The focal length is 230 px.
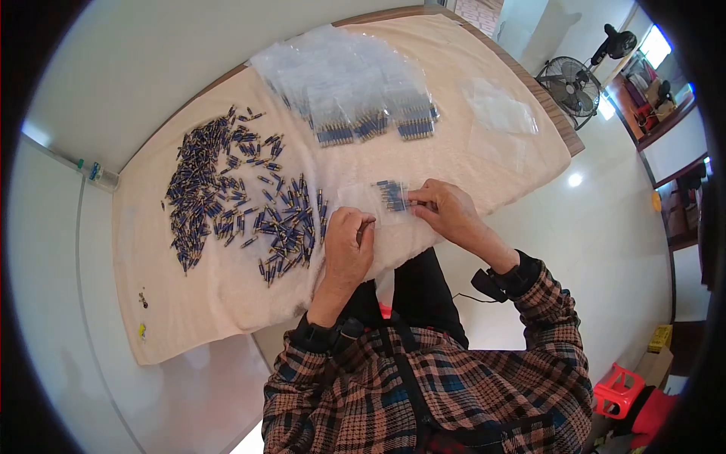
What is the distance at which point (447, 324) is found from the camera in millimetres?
573

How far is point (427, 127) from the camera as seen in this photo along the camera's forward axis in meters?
0.386

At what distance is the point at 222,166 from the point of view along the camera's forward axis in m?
0.416

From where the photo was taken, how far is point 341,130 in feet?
1.281

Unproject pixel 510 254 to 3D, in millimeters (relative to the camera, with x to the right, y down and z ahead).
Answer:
(208, 32, 280)

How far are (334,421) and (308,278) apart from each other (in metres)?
0.217

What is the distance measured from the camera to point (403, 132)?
388 millimetres

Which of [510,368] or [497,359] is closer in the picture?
[510,368]

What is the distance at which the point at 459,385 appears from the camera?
21.9 centimetres

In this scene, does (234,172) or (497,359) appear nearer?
(497,359)

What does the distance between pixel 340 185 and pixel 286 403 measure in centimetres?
35.8

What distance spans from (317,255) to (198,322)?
300 millimetres

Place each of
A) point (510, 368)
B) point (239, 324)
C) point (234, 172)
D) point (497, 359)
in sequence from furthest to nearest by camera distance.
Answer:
point (234, 172) → point (239, 324) → point (497, 359) → point (510, 368)

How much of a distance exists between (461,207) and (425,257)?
13.98 inches

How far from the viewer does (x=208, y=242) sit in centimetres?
38.5

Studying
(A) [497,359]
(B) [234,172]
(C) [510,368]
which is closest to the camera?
(C) [510,368]

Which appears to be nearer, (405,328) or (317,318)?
(317,318)

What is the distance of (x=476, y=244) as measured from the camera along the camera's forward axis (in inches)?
11.26

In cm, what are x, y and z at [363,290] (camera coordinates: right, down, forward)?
(0.2, 16.6, 63.9)

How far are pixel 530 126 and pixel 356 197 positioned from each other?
1.361ft

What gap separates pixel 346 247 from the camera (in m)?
0.305

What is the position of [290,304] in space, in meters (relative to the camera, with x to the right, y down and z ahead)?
(-0.119, 0.120, 0.355)

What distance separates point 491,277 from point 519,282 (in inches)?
1.93
